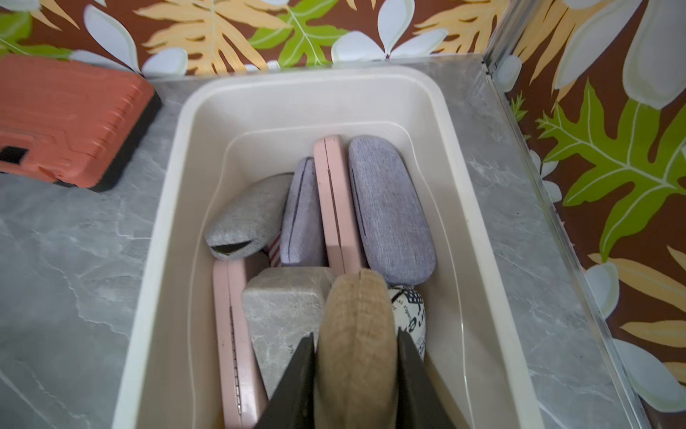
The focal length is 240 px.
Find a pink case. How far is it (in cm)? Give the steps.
Pixel: (341, 236)
Edge pixels: (321, 208), (352, 203)
Span in pixels = √((352 − 321)² + (208 − 203)²) = 31 px
Real span ≈ 3.1 cm
Distance from the camera = focal length × real span ÷ span in pixels = 240 × 3.1 ÷ 31 = 24.0 cm
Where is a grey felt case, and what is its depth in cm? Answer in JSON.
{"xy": [391, 221], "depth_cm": 20.9}
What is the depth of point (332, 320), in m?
0.08
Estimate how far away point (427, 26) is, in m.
0.46
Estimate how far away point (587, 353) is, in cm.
29.3
